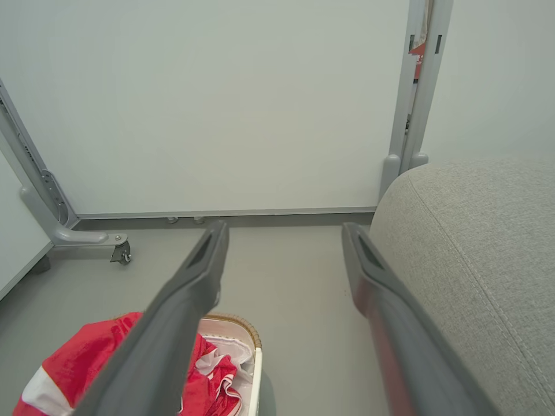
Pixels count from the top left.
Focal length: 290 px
Between the point at (398, 40) and the point at (354, 146), which is at greater depth? point at (354, 146)
Is the point at (521, 301) at a shallower depth than the point at (115, 18)? Answer yes or no. yes
Which one is deeper in the image, the point at (89, 122) or the point at (285, 44)? point at (89, 122)
